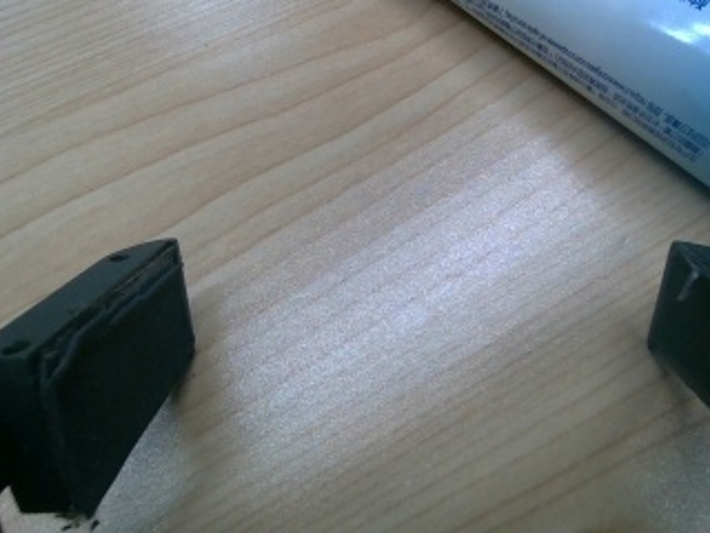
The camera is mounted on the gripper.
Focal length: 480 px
<question>Range to the tube near <700, 92>?
A. 181 millimetres
B. 91 millimetres</question>
<answer>B. 91 millimetres</answer>
<question>Report the depth value at the surface at <21, 81>.
A. 75 millimetres
B. 129 millimetres</question>
<answer>B. 129 millimetres</answer>
<question>Can you tell how far the surface at <278, 112> is from the camera?
A. 830 millimetres
B. 231 millimetres
C. 122 millimetres
D. 437 millimetres</question>
<answer>C. 122 millimetres</answer>
<question>At what distance from the camera does the surface at <227, 427> appear?
A. 59 millimetres
B. 93 millimetres</question>
<answer>B. 93 millimetres</answer>
<question>The surface at <67, 220> farther than the surface at <167, 269> by?
A. 106 millimetres
B. 17 millimetres
C. 57 millimetres
D. 31 millimetres</question>
<answer>D. 31 millimetres</answer>
<question>Estimate depth: the surface at <240, 307>.
A. 57 millimetres
B. 184 millimetres
C. 102 millimetres
D. 330 millimetres</question>
<answer>C. 102 millimetres</answer>
<question>distance camera the surface at <418, 207>
A. 23 millimetres
B. 51 millimetres
C. 110 millimetres</question>
<answer>C. 110 millimetres</answer>
